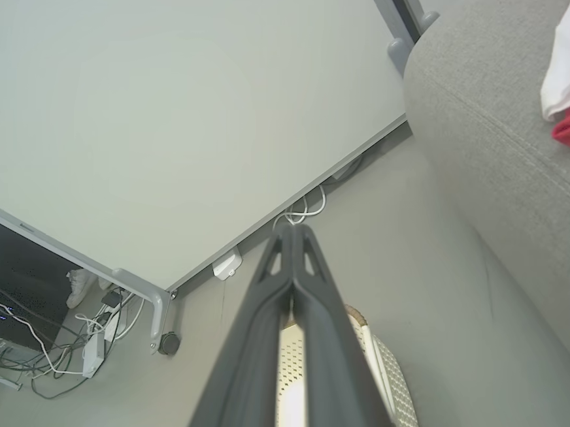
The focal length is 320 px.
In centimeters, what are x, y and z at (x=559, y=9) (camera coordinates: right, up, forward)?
(21.0, 15.7, 22.9)

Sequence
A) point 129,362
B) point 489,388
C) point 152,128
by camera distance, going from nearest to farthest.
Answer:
point 489,388 → point 152,128 → point 129,362

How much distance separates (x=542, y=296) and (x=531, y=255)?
0.053m

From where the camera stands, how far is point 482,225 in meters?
0.338

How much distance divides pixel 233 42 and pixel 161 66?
0.152 m

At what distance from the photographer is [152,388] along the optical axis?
35.89 inches

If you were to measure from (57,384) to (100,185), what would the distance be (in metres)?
1.144

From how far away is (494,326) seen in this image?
454 millimetres

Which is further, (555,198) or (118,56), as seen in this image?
(118,56)

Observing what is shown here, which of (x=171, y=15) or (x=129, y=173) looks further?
(x=129, y=173)

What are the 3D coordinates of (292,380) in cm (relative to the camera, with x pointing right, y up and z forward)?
(1.2, -30.1, 56.6)

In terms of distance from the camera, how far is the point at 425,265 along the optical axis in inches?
23.02

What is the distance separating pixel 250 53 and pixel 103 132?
0.366 m

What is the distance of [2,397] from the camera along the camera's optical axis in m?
1.770

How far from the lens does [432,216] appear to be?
2.094 feet

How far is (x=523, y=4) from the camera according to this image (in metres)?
0.263

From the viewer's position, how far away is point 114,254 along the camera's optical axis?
924 mm

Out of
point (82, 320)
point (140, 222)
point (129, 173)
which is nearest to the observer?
point (129, 173)

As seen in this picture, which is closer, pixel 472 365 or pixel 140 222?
pixel 472 365

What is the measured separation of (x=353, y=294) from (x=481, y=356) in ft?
0.846

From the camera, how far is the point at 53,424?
118.6 cm

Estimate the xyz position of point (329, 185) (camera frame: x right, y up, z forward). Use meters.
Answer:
(0.127, 0.082, 0.923)

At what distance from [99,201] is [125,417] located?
25.08 inches
